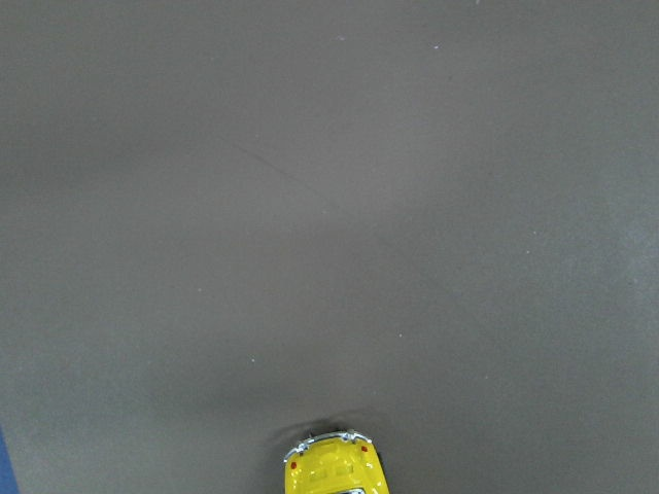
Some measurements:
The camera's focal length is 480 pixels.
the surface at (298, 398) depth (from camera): 236 mm
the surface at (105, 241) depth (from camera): 234 mm
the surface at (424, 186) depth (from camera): 232 mm
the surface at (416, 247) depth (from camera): 233 mm
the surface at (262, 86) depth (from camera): 231 mm
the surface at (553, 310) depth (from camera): 233 mm
